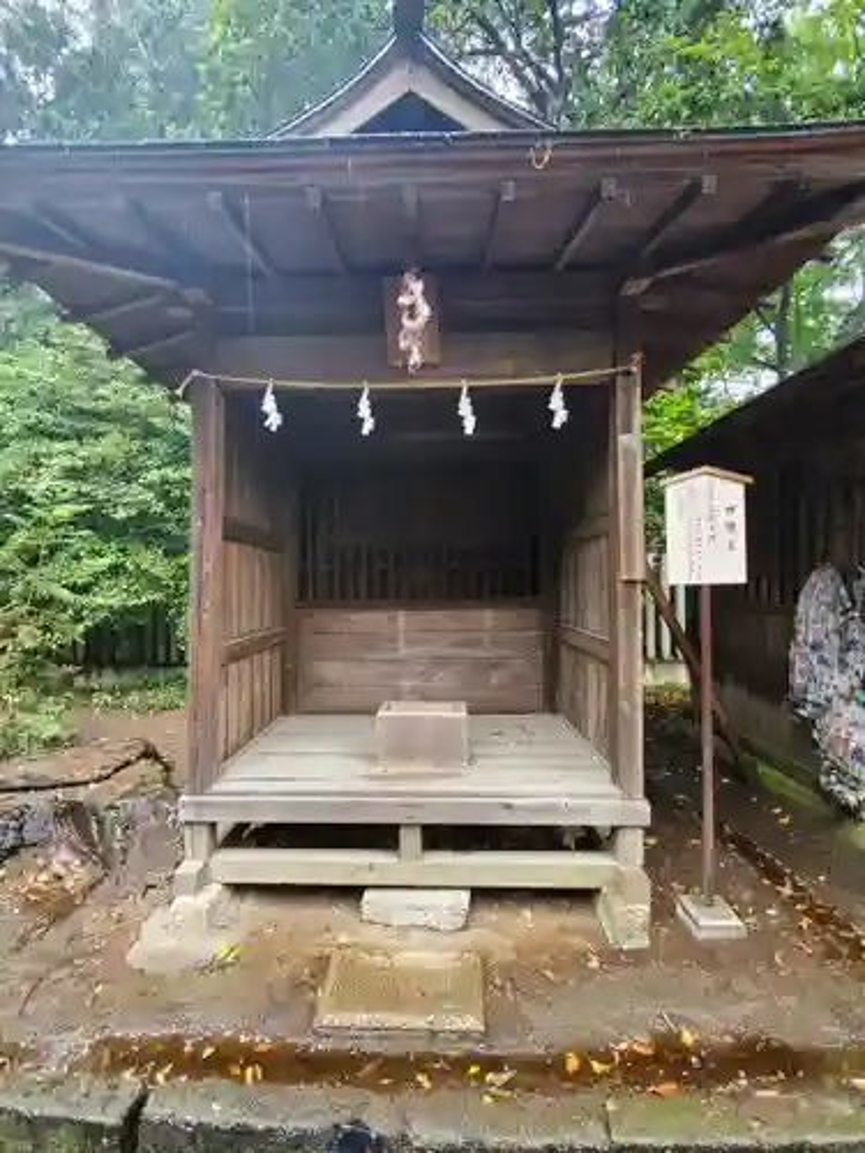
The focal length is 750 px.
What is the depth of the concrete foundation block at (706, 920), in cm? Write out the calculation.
Edge pixels: (678, 917), (739, 917)
Physical size ≈ 32.1 cm
Apparent size = 739 − 678 = 61 px
Depth = focal length × physical size ÷ apparent size = 750 × 32.1 ÷ 61 = 394.7 cm
